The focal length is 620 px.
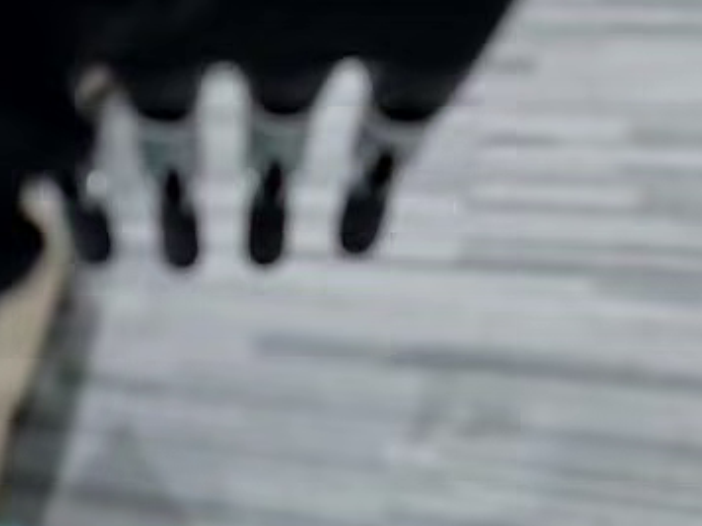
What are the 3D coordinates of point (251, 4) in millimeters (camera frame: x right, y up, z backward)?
(-12, 31, -79)

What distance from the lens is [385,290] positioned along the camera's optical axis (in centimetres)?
65.1

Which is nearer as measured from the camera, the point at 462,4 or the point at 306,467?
the point at 462,4

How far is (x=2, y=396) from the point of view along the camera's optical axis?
57.2 centimetres

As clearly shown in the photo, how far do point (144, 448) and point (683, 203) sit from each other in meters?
0.581

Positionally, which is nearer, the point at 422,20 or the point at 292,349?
the point at 422,20

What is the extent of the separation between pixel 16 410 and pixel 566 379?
1.766ft

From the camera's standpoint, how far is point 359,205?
0.149 meters

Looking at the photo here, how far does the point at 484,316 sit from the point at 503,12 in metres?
0.567

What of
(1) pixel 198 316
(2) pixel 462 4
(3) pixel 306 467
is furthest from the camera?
(1) pixel 198 316

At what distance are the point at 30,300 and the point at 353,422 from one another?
366 millimetres

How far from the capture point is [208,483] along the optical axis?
1.803 ft

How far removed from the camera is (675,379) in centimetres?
61.4

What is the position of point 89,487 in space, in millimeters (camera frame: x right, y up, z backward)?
(-248, -214, -544)

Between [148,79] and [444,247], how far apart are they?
0.592 metres

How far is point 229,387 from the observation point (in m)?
0.597

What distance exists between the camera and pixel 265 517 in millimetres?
538

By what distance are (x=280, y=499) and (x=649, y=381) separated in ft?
1.145

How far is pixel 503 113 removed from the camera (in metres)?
0.754

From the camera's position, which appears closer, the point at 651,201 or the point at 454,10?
the point at 454,10

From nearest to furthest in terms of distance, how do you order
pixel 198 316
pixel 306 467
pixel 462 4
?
pixel 462 4 < pixel 306 467 < pixel 198 316

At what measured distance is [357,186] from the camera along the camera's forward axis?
5.72 inches

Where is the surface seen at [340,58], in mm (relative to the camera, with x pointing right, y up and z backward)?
(-2, 27, -91)
